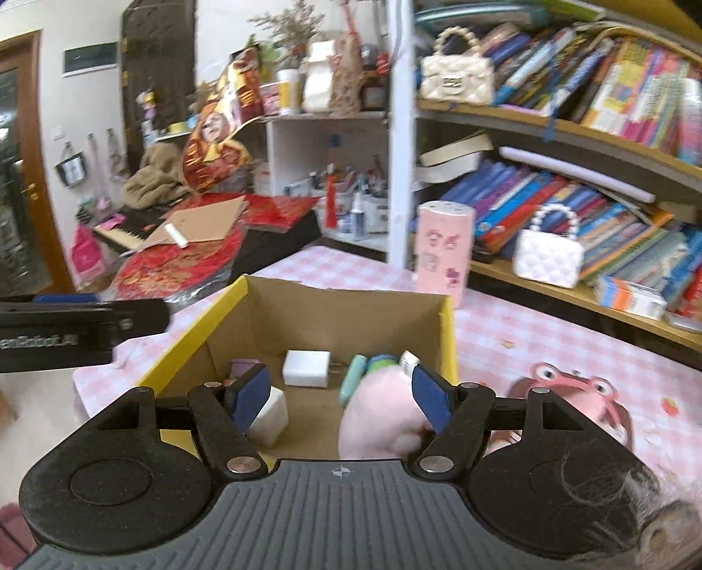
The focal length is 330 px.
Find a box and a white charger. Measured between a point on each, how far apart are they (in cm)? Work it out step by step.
Box: pixel (259, 319), depth: about 39.0 cm
White charger: pixel (306, 367), depth: about 36.4 cm
Difference across the image: about 7.9 cm
Depth difference = 39.0 - 36.4 = 2.6 cm
Distance = sqrt(difference across the image^2 + depth difference^2) = sqrt(7.9^2 + 2.6^2) = 8.3 cm
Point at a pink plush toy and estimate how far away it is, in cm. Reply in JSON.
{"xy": [384, 424], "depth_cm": 23.3}
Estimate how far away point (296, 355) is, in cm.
37.9
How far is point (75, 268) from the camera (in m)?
1.79
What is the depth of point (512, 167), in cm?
51.5
